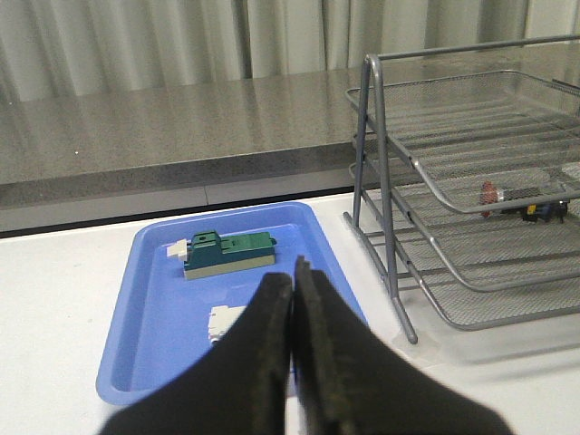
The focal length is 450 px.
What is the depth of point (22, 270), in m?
0.623
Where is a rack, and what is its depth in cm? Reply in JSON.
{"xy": [486, 142], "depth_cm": 54.3}
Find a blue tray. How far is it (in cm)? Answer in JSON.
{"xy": [158, 333], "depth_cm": 49.0}
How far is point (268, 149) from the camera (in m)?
0.705
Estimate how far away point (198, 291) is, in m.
0.549
